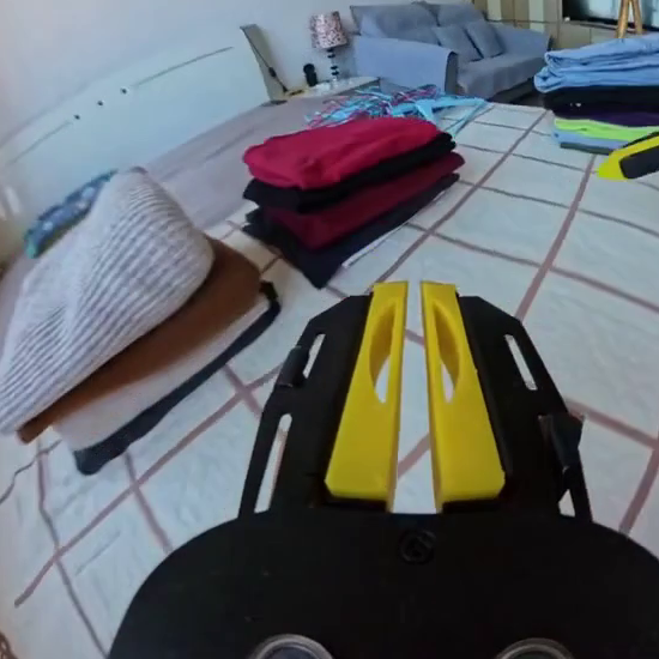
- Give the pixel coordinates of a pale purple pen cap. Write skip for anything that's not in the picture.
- skip
- Locate the quilted bed with one point. Write skip for anything that's not in the picture.
- (x=600, y=303)
